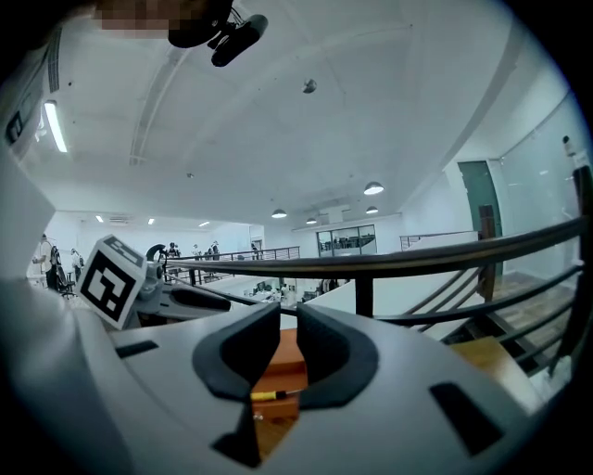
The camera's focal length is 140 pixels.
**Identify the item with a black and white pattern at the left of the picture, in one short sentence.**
It is a white block with a square black and white fiducial marker on it.

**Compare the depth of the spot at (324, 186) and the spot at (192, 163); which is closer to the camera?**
the spot at (192, 163)

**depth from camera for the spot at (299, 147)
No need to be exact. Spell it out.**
ten feet

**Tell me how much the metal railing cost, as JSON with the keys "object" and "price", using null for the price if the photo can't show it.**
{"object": "metal railing", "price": null}

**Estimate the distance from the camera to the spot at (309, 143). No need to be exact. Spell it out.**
nine feet

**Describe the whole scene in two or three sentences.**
This is a wide, fisheye view from a gripper inside a bright, white-walled building, with the gripper's dark jaws at the bottom and something orange visible between them. A dark railing runs across the middle, with a large open room beyond it. Lights hang from the white ceiling, and there are a few people or figures in the distance on the left.

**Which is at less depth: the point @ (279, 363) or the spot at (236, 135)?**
the point @ (279, 363)

